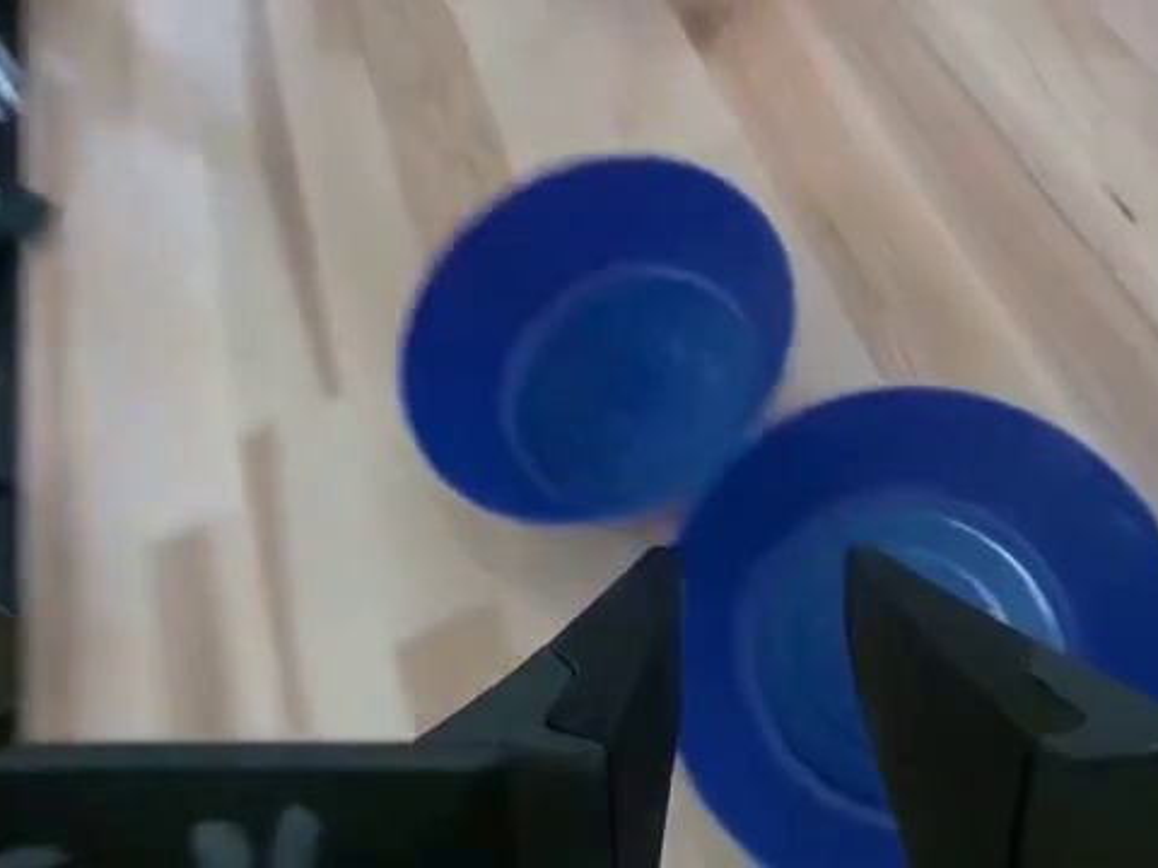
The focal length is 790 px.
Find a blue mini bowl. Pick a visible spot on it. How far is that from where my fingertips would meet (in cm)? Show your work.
Where the fingertips would meet: pixel (765, 572), depth: about 10.9 cm
Blue mini bowl: pixel (601, 326), depth: about 27.3 cm
Ahead = object depth - fingertip depth = 27.3 - 10.9 = 16.4 cm
Right of the fingertips: about -4.1 cm
Down from the fingertips: about -5.7 cm
Total distance = sqrt(ahead^2 + right^2 + down^2) = sqrt(16.4^2 + (-4.1)^2 + (-5.7)^2) = 17.8 cm
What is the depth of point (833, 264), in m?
0.26
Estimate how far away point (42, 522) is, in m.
0.30
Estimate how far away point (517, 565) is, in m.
0.25
